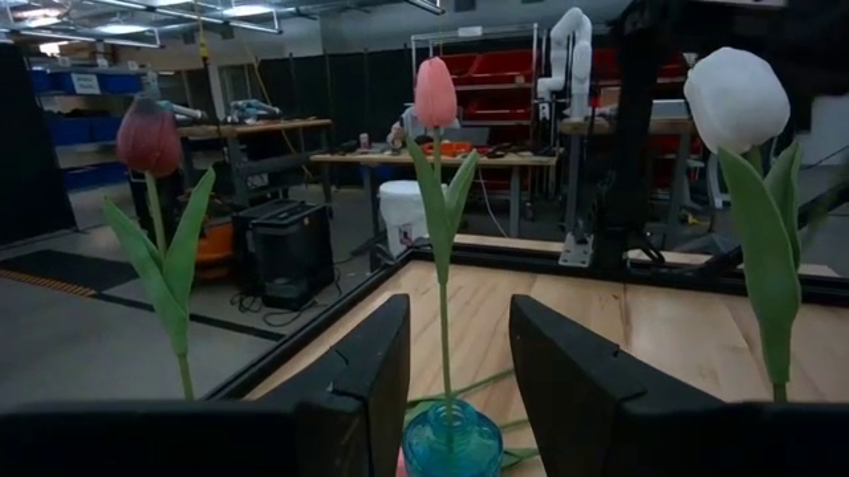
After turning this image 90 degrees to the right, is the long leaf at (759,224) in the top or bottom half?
bottom

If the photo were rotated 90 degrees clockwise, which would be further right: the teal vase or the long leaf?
the long leaf

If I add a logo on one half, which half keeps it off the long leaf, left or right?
left

